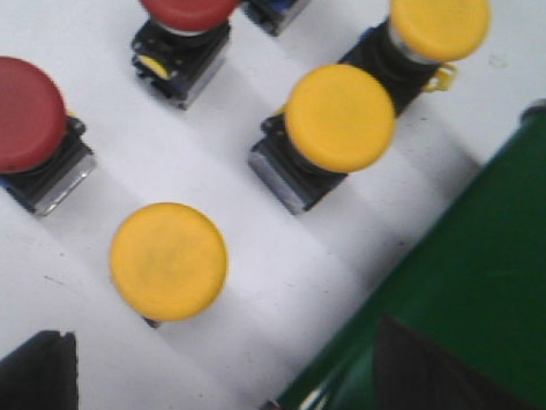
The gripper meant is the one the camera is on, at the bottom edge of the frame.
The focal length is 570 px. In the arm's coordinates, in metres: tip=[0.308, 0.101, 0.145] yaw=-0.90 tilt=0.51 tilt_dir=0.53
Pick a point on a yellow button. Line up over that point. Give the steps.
Yellow button: pixel (169, 260)
Where the gripper would land: (192, 356)
Gap right in the image ≈ -0.012 m
Gap up in the image ≈ 0.034 m
Image right, in the arm's axes = (cos(yaw), sin(yaw)) = (cos(-0.90), sin(-0.90)) = (0.622, -0.783)
Image up, in the arm's axes = (-sin(yaw), cos(yaw)) = (0.783, 0.622)
Move = gap right × image right + gap up × image up = -0.012 × (0.622, -0.783) + 0.034 × (0.783, 0.622) = (0.019, 0.031) m
Target = tip + move = (0.308, 0.101) + (0.019, 0.031) = (0.327, 0.132) m
Distance to move = √(0.019² + 0.031²) = 0.036 m
Lined up before the move (within 0.02 m)? 0.036 ≥ 0.02, so no
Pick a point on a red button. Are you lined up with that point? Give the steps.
Red button: pixel (4, 117)
Where the gripper would land: (192, 356)
Gap right in the image ≈ -0.066 m
Gap up in the image ≈ 0.078 m
Image right, in the arm's axes = (cos(yaw), sin(yaw)) = (cos(-0.90), sin(-0.90)) = (0.622, -0.783)
Image up, in the arm's axes = (-sin(yaw), cos(yaw)) = (0.783, 0.622)
Move = gap right × image right + gap up × image up = -0.066 × (0.622, -0.783) + 0.078 × (0.783, 0.622) = (0.020, 0.100) m
Target = tip + move = (0.308, 0.101) + (0.020, 0.100) = (0.328, 0.201) m
Distance to move = √(0.020² + 0.100²) = 0.102 m
Lined up (within 0.02 m)? 0.102 ≥ 0.02, so no
